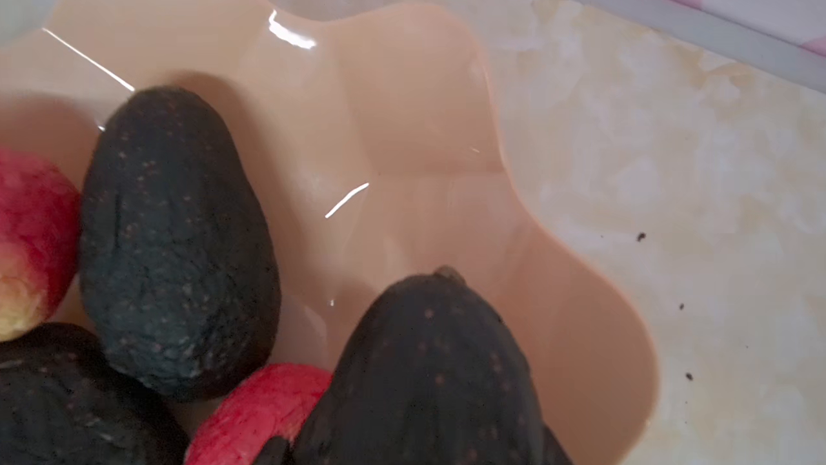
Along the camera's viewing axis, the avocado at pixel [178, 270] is 11.5 centimetres out.
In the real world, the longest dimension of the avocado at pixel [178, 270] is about 8.5 centimetres.
